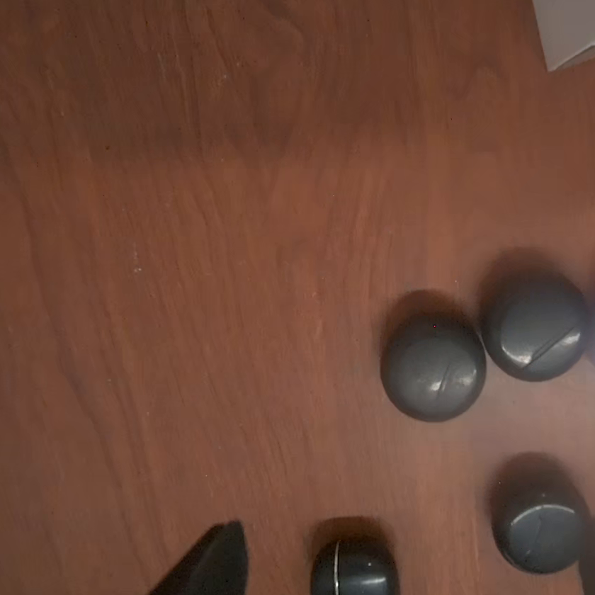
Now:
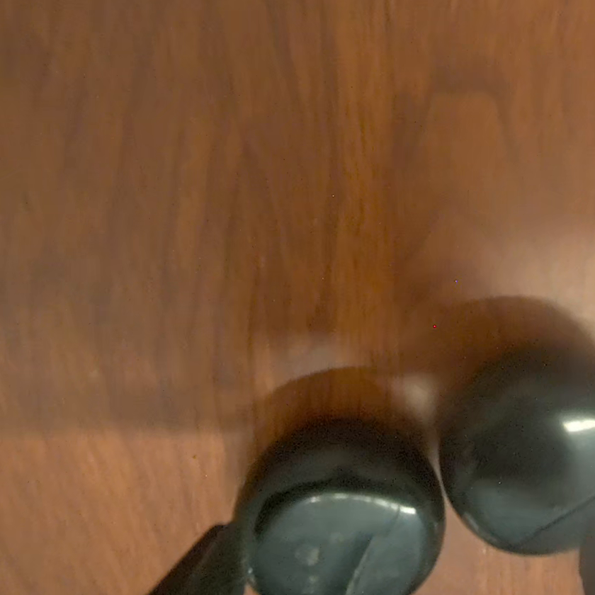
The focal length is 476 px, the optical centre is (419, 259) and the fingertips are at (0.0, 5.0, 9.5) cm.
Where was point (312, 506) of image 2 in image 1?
[416, 347]
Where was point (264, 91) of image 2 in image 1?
[396, 158]
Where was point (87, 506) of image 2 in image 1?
[302, 370]
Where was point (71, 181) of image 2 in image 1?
[315, 201]
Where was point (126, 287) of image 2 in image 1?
[333, 250]
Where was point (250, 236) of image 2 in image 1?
[388, 221]
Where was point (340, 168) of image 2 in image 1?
[428, 189]
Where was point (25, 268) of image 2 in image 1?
[291, 240]
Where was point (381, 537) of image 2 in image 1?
[452, 361]
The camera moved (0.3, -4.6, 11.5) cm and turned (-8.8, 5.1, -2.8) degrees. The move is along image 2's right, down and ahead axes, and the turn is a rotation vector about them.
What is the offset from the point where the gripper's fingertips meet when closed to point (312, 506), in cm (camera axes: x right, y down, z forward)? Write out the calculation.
Match in image 1: (416, 347)
Lens distortion: small
With the camera's turn undone = (416, 347) rotated by (8.8, -5.1, 2.8) degrees = (371, 272)
Disparity in y = 272 - 506 = -234 px
Pixels from centre = 272 - 259 = 13 px
Depth = (focal length * move down - pixels from centre * move ahead) / disparity = (476 * (-4.6) - 13 * 11.5) / (-234) = (-2189.6 - 149.5) / (-234) = -2339.1 / (-234) = 10.0 cm
Right of the camera ≈ -2.2 cm
Down from the camera ≈ 4.9 cm
Offset = (right, down, depth) - fingertips = (-2.2, 4.9, 10.0) - (0.0, 5.0, 9.5) = (-2.2, -0.1, 0.5) cm
Between the fingers? maybe
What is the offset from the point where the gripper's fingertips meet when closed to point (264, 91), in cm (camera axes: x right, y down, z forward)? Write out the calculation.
Match in image 1: (396, 158)
Lens distortion: small
With the camera's turn undone = (396, 158) rotated by (8.8, -5.1, 2.8) degrees = (358, 75)
Disparity in x = 358 - 264 = 94 px
Pixels from centre = 358 - 419 = -61 px
Depth = (focal length * move right - pixels from centre * move ahead) / disparity = (476 * 0.3 - (-61) * 11.5) / 94 = (142.8 - (-701.5)) / 94 = 844.3 / 94 = 9.0 cm
Right of the camera ≈ -2.9 cm
Down from the camera ≈ -3.0 cm
Offset = (right, down, depth) - fingertips = (-2.9, -3.0, 9.0) - (0.0, 5.0, 9.5) = (-2.9, -8.0, -0.5) cm
Between the fingers? no
